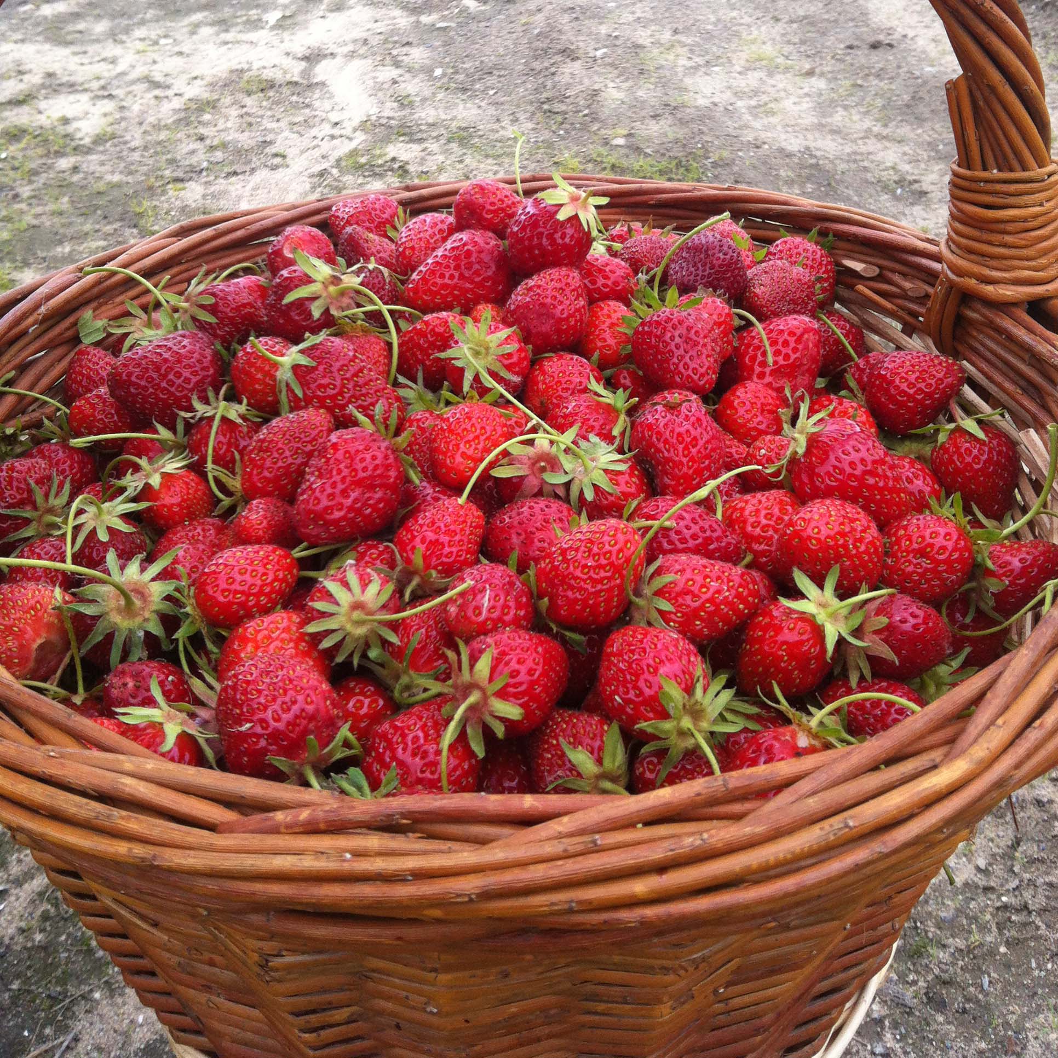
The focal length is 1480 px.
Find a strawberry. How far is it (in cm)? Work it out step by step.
Position in the image: (700, 596)
Endpoints: (644, 591), (759, 602)
Apparent size = √((759 - 644)² + (602 - 591)²) = 116 px
Physical size ≈ 3.2 cm
Distance from the camera = focal length × physical size / apparent size = 1480 × 3.2 / 116 = 40.8 cm
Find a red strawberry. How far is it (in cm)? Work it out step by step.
Position in the image: (273, 714)
Endpoints: (225, 762), (315, 670)
Apparent size = √((315 - 225)² + (762 - 670)²) = 129 px
Physical size ≈ 3.5 cm
Distance from the camera = focal length × physical size / apparent size = 1480 × 3.5 / 129 = 40.2 cm
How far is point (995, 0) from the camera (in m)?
0.427
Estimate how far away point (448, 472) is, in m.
0.463
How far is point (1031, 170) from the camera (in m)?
0.458
